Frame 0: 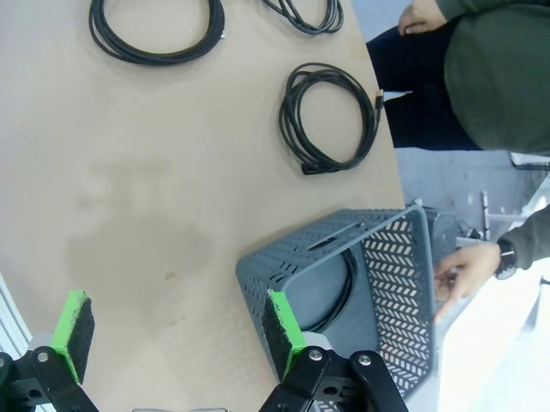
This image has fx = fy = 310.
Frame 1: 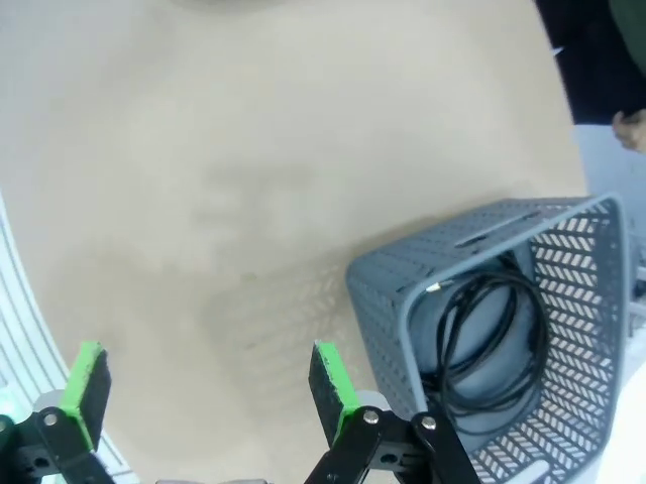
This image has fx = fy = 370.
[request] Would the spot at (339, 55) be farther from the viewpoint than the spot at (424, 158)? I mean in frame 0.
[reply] no
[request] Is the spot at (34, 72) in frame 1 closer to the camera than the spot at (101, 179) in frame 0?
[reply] yes
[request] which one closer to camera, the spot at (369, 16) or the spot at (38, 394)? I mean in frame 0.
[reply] spot at (38, 394)
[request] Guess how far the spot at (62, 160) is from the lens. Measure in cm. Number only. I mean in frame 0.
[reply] 31.3
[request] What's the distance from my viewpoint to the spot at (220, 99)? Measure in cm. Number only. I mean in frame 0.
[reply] 34.6
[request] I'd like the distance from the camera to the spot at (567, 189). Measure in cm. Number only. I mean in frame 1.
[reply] 24.7
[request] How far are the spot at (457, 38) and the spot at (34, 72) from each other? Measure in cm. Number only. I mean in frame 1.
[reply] 35.1
